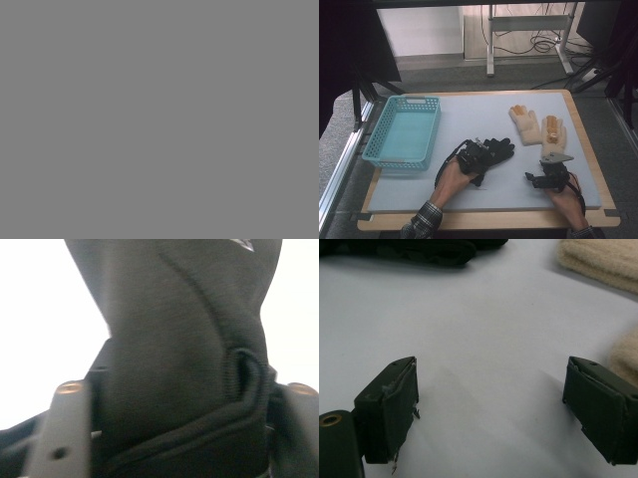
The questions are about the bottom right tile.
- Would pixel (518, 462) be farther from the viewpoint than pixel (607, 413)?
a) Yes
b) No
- a
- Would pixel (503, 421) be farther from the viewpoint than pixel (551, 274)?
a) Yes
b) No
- b
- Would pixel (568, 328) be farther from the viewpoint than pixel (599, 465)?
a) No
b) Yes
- b
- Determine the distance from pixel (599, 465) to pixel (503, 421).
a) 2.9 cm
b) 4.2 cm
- b
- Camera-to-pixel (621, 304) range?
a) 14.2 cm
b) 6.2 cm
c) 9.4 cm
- a
